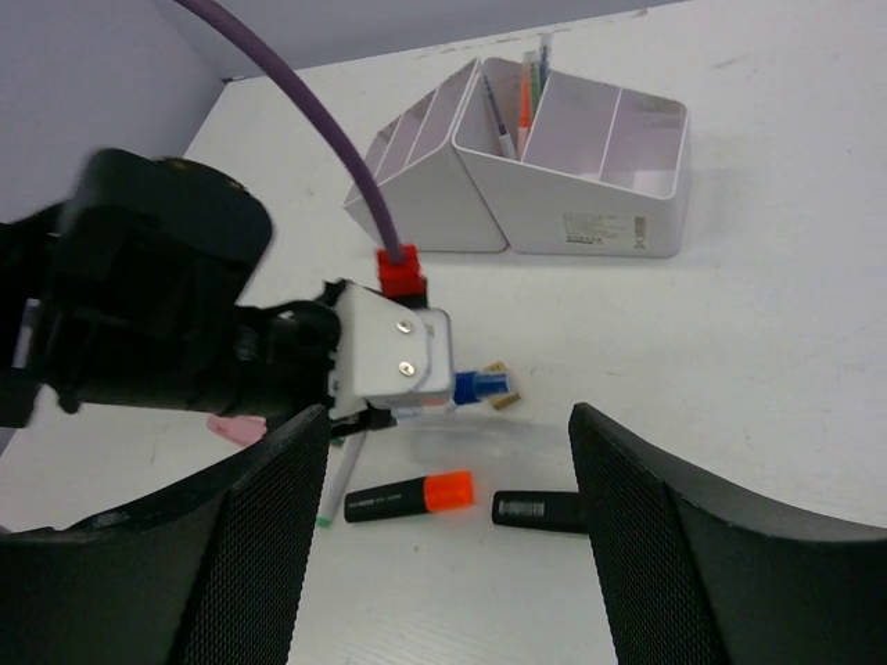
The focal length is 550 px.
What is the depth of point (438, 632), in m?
0.37
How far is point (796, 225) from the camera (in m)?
0.40
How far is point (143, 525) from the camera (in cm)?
7.2
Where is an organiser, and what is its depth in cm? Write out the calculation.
Position in the image: (541, 200)
Opposite edges: (569, 252), (574, 76)
Apparent span = √((574 - 569)² + (252 - 76)²) = 176 px
Physical span ≈ 13.5 cm
Depth = focal length × physical span / apparent span = 550 × 13.5 / 176 = 42.2 cm
